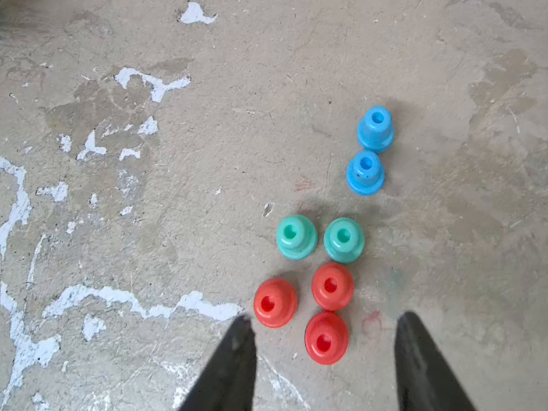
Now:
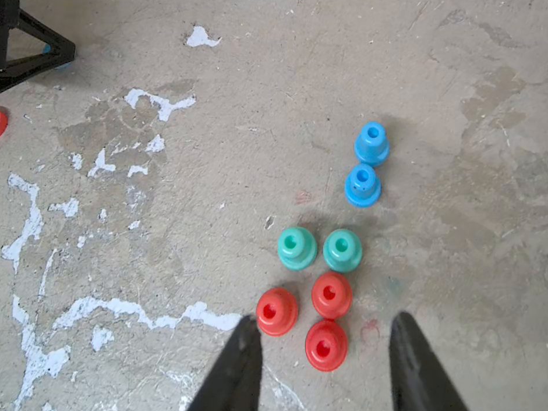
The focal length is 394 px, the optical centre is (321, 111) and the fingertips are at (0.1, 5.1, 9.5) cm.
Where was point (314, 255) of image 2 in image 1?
[314, 244]
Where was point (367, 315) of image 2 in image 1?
[369, 306]
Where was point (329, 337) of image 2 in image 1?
[330, 331]
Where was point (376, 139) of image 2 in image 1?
[381, 124]
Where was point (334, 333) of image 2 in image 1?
[335, 327]
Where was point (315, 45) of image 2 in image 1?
[317, 24]
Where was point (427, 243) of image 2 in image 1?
[431, 233]
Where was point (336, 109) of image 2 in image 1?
[338, 91]
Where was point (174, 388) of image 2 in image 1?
[169, 379]
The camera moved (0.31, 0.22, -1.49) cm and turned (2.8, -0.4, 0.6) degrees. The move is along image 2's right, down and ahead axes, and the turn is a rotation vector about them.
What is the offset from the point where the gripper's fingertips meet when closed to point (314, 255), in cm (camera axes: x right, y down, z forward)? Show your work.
In image 1: (314, 244)
Lens distortion: small, but non-square pixels can throw off triangulation
Depth ≈ 26.2 cm
Right of the camera ≈ -0.5 cm
Down from the camera ≈ 8.9 cm
From the fingertips = (right, down, depth) - fingertips = (-0.5, 8.9, 26.2) - (0.1, 5.1, 9.5) = (-0.6, 3.8, 16.7) cm
Would closing now pinch that exact spot? no
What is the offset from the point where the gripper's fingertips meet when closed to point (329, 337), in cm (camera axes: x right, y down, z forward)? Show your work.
In image 1: (330, 331)
Lens distortion: small
With the camera's turn undone = (330, 331) rotated by (-2.8, 0.4, -0.6) degrees = (336, 357)
Disparity in y = 357 - 337 = 20 px
Pixels from centre = 357 - 111 = 246 px
Depth = (focal length × move down - pixels from centre × move ahead) / disparity = (394 × 0.22 - 246 × (-1.49)) / 20 = (86.68 - (-366.54)) / 20 = 453.22 / 20 = 22.7 cm
Right of the camera ≈ 0.5 cm
Down from the camera ≈ 12.2 cm
From the fingertips = (right, down, depth) - fingertips = (0.5, 12.2, 22.7) - (0.1, 5.1, 9.5) = (0.4, 7.1, 13.2) cm
Would closing now pinch that exact spot? no
